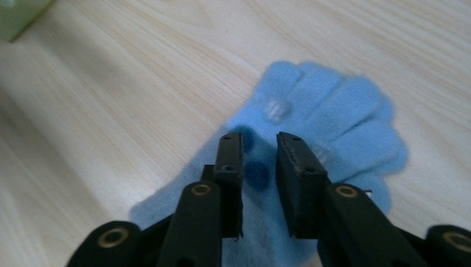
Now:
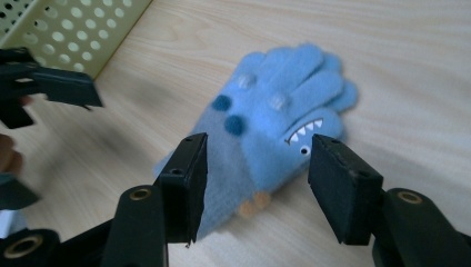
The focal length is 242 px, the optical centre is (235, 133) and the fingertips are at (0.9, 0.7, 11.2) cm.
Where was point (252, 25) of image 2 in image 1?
[282, 16]
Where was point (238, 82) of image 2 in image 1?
[268, 110]
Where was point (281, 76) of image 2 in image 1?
[325, 115]
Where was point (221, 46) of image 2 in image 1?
[235, 33]
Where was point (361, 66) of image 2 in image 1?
[415, 121]
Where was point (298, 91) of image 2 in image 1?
[343, 141]
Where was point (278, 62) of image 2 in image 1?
[321, 92]
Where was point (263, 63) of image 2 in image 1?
[300, 86]
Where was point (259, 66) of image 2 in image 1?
[293, 88]
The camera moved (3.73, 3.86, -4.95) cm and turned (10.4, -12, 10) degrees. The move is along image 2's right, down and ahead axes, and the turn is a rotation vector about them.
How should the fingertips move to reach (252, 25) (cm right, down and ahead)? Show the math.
Match in image 1: (282, 16)
Lens distortion: small
Corrected for the turn = (282, 16) rotated by (-10.4, 12, -10) degrees = (314, 51)
Parallax in x = 314 - 252 = 62 px
Pixels from centre = 314 - 235 = 79 px
Depth = (focal length * move right - pixels from centre * move ahead) / parallax = (242 * 3.73 - 79 * (-4.95)) / 62 = (902.66 - (-391.05)) / 62 = 1293.71 / 62 = 20.9 cm
Right of the camera = (x - centre x) * depth / focal length = (252 - 235) * 20.9 / 242 = 1.5 cm
Down from the camera = (y - centre y) * depth / focal length = (25 - 133) * 20.9 / 242 = -9.3 cm
Offset = (right, down, depth) - fingertips = (1.5, -9.3, 20.9) - (0.9, 0.7, 11.2) = (0.6, -10.0, 9.7) cm
If I closed now, would that point be between the fingertips? no
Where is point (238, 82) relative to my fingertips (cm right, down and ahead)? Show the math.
Match in image 1: (268, 110)
Lens distortion: small
Corrected for the turn = (268, 110) rotated by (-10.4, 12, -10) degrees = (321, 144)
Parallax in x = 321 - 238 = 83 px
Pixels from centre = 321 - 235 = 86 px
Depth = (focal length * move right - pixels from centre * move ahead) / parallax = (242 * 3.73 - 86 * (-4.95)) / 83 = (902.66 - (-425.7)) / 83 = 1328.36 / 83 = 16.0 cm
Right of the camera = (x - centre x) * depth / focal length = (238 - 235) * 16.0 / 242 = 0.2 cm
Down from the camera = (y - centre y) * depth / focal length = (82 - 133) * 16.0 / 242 = -3.4 cm
Offset = (right, down, depth) - fingertips = (0.2, -3.4, 16.0) - (0.9, 0.7, 11.2) = (-0.7, -4.1, 4.8) cm
If I closed now, would that point be between the fingertips? no
